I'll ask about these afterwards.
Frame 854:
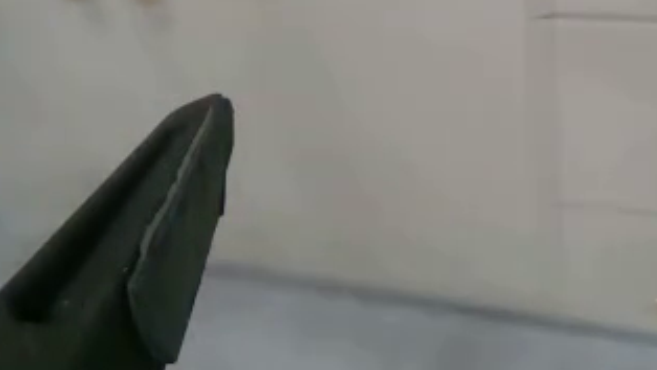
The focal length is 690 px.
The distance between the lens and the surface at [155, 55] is 29.8 inches.
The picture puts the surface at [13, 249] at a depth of 45.1 inches.
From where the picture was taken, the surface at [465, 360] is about 35.1 inches away.
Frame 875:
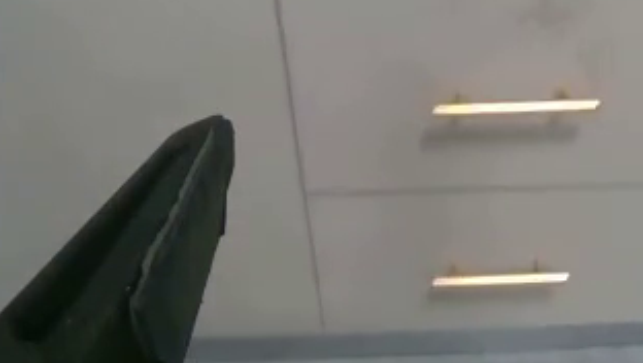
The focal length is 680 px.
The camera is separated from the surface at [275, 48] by 23.9 inches.
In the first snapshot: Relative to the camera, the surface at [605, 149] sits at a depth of 24.4 inches.
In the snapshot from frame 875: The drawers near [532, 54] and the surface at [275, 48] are 9.1 inches apart.
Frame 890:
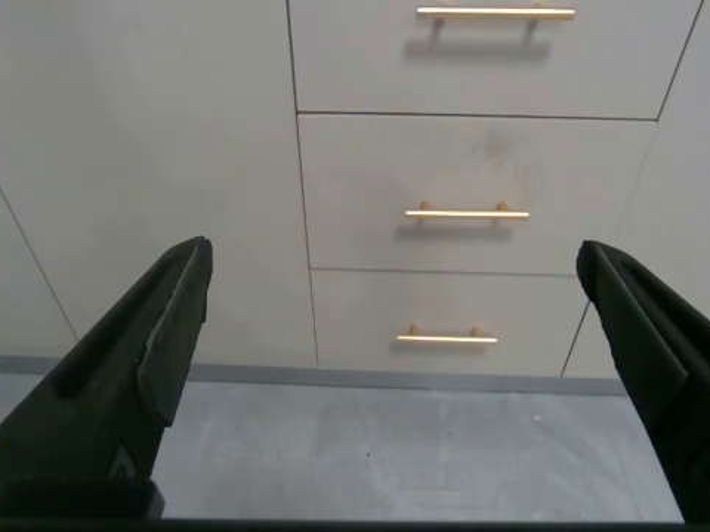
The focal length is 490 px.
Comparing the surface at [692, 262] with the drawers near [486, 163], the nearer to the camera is the drawers near [486, 163].
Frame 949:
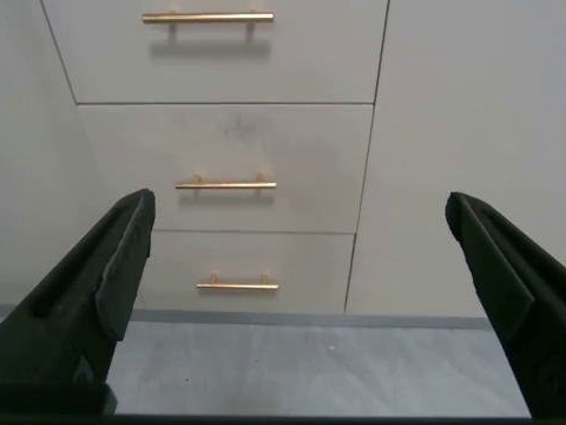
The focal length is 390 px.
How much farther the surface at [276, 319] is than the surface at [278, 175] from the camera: 9.2 inches.
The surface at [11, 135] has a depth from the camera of 21.8 inches.
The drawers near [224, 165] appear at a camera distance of 22.9 inches.
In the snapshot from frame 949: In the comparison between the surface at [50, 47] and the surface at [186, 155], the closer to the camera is the surface at [50, 47].
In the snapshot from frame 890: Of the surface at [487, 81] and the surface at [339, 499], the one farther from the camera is the surface at [339, 499].
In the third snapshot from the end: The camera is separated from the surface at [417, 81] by 24.4 inches.
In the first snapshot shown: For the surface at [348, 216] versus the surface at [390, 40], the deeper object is the surface at [348, 216].
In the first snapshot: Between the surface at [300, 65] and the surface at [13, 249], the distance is 26.4 inches.
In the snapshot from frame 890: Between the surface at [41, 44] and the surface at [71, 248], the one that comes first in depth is the surface at [41, 44].
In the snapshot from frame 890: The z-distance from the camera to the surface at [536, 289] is 28.1 inches.
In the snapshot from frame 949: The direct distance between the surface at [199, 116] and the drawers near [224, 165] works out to 3.4 inches.
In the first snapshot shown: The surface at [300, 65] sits 27.1 inches from the camera.
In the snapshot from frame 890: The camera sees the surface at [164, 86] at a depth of 21.3 inches.
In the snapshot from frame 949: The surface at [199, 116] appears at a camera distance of 20.9 inches.
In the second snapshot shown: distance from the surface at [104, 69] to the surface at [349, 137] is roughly 8.9 inches
